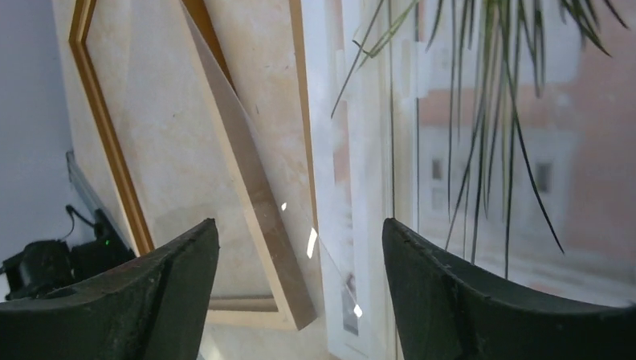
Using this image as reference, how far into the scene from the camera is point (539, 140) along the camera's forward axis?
13.3cm

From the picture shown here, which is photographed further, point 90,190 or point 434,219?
point 90,190

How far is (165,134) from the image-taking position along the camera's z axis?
0.374 metres

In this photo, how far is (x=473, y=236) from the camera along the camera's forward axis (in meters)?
0.159

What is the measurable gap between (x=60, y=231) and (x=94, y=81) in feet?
1.796

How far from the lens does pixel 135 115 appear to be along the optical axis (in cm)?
42.3

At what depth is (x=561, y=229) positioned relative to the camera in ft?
0.440

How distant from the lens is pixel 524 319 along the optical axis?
0.180 ft

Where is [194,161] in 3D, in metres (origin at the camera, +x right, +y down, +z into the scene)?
(-0.122, -0.019, 0.340)

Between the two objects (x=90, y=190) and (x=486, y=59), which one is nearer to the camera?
(x=486, y=59)

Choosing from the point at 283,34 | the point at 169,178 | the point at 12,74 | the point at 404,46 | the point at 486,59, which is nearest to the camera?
the point at 486,59

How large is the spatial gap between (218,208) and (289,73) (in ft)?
0.534

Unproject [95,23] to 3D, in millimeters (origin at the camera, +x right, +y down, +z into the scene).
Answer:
(-299, -209, 451)

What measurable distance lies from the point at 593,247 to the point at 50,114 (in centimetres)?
88.9

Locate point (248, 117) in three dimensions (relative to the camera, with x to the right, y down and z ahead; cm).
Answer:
(-5.3, -4.7, 26.2)

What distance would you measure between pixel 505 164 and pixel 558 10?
2.25 inches

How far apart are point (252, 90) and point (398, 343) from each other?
0.193 metres

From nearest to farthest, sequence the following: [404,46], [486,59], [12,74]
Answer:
1. [486,59]
2. [404,46]
3. [12,74]

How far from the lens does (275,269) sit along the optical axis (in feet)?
0.815

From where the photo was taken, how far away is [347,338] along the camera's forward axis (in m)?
0.234

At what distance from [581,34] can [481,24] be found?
3.3 centimetres

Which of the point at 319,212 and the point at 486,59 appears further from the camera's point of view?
the point at 319,212

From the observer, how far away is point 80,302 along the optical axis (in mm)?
62
